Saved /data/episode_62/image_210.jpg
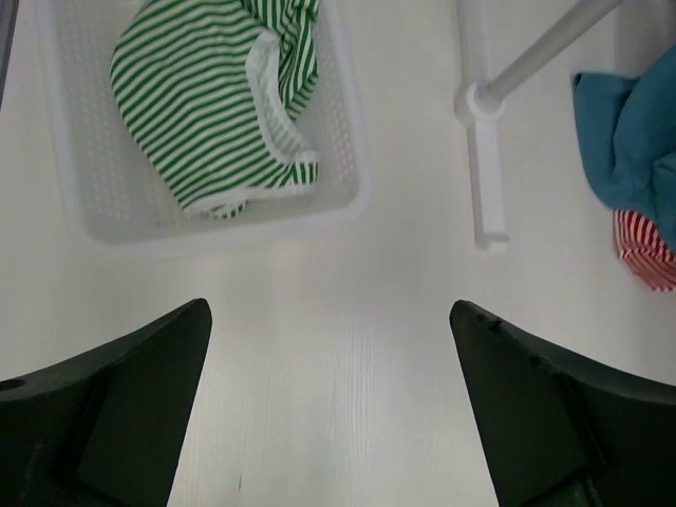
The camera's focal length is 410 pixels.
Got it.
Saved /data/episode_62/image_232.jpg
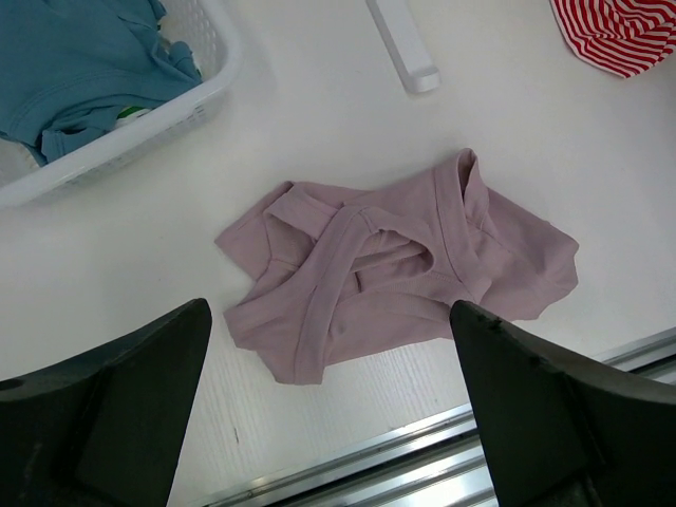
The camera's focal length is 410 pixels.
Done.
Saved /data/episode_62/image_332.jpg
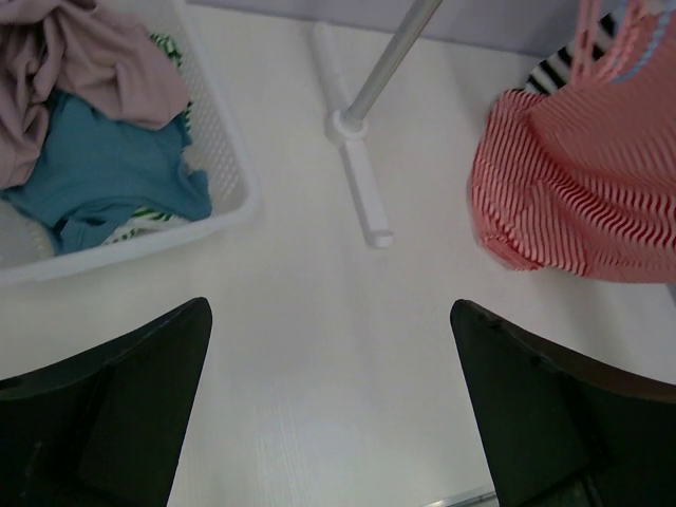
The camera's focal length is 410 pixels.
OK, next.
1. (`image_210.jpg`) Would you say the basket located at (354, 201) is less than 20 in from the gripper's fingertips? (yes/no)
yes
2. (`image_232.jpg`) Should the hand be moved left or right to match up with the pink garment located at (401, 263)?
Right, as far as I can tell.
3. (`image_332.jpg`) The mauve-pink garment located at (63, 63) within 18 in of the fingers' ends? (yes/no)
yes
